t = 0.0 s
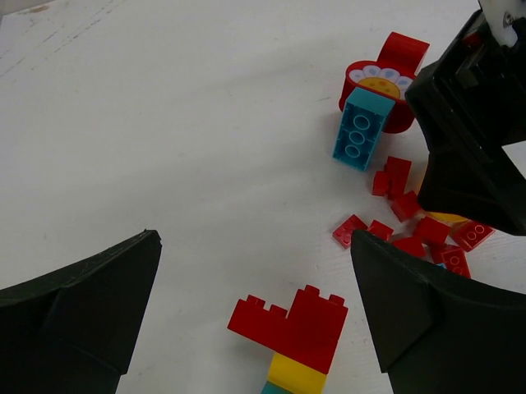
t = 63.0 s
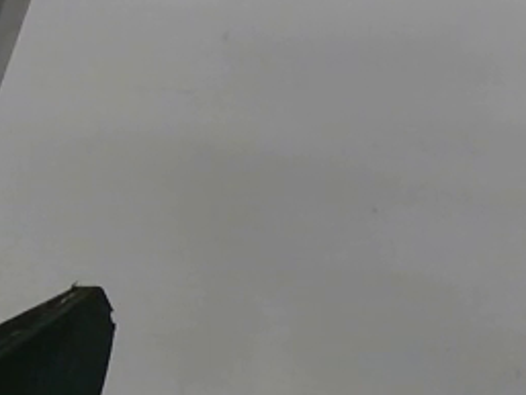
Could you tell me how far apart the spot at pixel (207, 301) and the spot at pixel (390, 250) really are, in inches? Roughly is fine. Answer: 3
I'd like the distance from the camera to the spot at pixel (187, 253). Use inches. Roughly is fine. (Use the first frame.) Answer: 11
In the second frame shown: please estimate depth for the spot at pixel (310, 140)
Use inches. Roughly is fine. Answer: 11
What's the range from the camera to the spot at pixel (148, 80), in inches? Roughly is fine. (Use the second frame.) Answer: 13
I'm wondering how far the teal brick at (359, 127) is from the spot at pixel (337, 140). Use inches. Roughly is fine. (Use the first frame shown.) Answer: 1
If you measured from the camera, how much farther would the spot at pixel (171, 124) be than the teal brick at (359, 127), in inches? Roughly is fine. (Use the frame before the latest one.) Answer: 3
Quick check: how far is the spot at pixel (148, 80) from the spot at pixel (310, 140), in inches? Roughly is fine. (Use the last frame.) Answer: 3
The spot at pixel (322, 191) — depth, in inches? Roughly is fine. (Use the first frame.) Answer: 11
